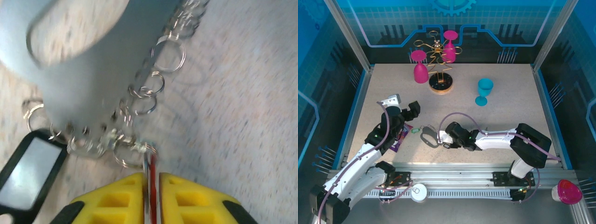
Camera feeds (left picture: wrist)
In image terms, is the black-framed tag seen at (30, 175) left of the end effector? yes
